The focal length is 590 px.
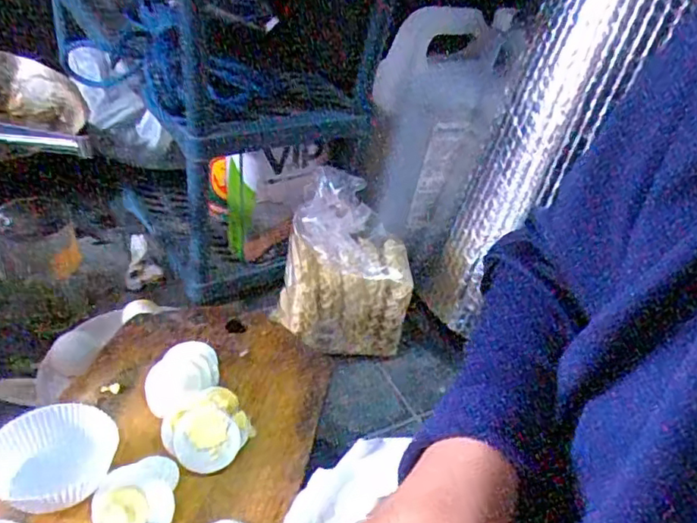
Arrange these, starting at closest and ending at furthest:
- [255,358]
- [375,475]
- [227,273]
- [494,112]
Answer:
[375,475], [255,358], [494,112], [227,273]

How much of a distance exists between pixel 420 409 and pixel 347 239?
0.194 meters

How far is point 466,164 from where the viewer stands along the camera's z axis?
69.6cm

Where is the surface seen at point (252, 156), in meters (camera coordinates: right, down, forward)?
(-0.101, -0.110, 0.617)

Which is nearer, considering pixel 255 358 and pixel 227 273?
pixel 255 358

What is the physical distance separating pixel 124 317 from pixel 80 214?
0.583 feet

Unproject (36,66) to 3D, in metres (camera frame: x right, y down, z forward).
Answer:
(-0.439, -0.275, 0.830)

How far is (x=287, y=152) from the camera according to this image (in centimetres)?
63.4

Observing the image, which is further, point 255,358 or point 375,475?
point 255,358

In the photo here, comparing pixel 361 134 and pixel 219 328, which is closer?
pixel 219 328

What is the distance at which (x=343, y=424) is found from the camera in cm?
60.4

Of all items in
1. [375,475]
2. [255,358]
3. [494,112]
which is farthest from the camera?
[494,112]

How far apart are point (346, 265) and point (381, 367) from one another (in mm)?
137

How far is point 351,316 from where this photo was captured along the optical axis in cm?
62.1

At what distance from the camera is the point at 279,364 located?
0.471 m

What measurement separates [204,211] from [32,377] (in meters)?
0.290

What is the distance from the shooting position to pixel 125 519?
0.323m

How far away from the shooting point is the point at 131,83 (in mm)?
637

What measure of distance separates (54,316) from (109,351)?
0.230 m

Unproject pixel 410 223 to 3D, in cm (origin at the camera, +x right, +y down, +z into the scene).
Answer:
(7.6, -4.7, 72.6)

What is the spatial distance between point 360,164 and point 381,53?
0.121 metres

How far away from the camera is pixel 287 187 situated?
660 mm

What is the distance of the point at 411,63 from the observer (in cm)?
63.6
